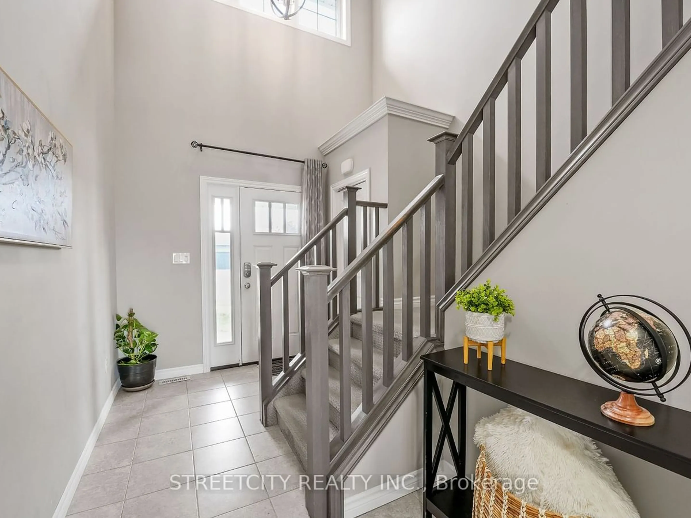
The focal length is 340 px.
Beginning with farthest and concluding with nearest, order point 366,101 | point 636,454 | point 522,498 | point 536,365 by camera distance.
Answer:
point 366,101 → point 536,365 → point 522,498 → point 636,454

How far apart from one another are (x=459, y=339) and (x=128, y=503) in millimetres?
1938

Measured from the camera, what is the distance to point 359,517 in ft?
5.46

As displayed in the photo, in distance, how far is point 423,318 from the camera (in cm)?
185

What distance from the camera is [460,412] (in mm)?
1740

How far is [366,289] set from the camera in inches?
67.0

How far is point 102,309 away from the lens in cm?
281

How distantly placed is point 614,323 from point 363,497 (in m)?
1.41

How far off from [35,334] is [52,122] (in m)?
1.08

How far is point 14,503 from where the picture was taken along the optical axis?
50.0 inches

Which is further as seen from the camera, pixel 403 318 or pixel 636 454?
pixel 403 318

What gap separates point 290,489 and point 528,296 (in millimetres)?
1626

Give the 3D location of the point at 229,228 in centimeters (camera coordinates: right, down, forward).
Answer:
(-133, -35, 393)

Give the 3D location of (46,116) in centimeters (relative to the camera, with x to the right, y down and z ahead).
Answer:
(-147, -70, 170)

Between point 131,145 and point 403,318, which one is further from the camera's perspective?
point 131,145

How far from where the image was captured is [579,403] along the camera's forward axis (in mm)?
1108

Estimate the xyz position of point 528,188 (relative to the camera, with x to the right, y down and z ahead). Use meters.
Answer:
(1.54, -0.59, 2.79)

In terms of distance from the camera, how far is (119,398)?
3092 millimetres

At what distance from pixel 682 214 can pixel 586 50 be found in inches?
31.9

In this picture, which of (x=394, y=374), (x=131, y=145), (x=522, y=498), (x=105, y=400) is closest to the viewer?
(x=522, y=498)

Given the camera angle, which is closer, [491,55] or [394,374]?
[394,374]

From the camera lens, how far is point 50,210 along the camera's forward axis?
168cm

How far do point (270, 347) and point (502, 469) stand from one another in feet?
5.60
